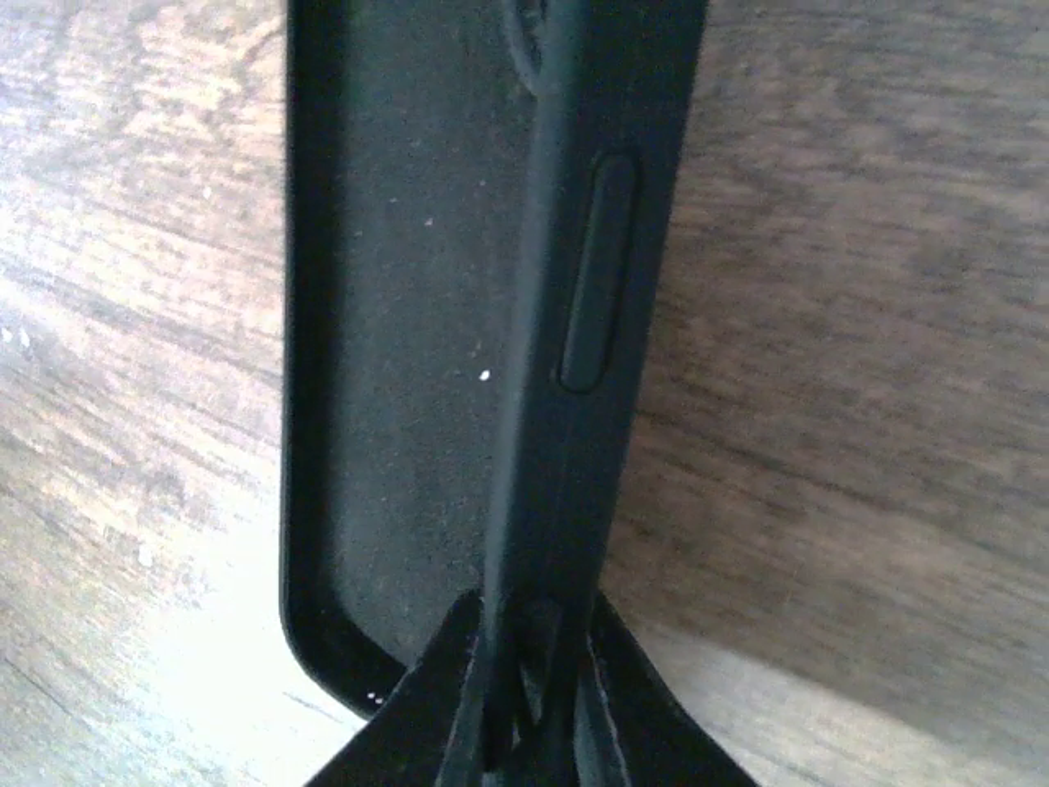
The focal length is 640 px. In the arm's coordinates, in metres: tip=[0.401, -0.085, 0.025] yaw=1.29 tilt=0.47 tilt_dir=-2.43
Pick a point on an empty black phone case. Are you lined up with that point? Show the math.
Empty black phone case: pixel (410, 328)
Spot straight below the gripper: (563, 585)
Error right in the image ≈ -0.027 m
Error up in the image ≈ 0.042 m
Image right, in the arm's axes = (cos(yaw), sin(yaw)) = (cos(1.29), sin(1.29)) = (0.277, 0.961)
Image up, in the arm's axes = (-sin(yaw), cos(yaw)) = (-0.961, 0.277)
Move = error right × image right + error up × image up = -0.027 × (0.277, 0.961) + 0.042 × (-0.961, 0.277) = (-0.048, -0.014) m
Target = tip + move = (0.401, -0.085) + (-0.048, -0.014) = (0.353, -0.099) m
Length of the move = √((-0.048)² + (-0.014)²) = 0.050 m
Lined up (within 0.02 m)? 0.050 ≥ 0.02, so no
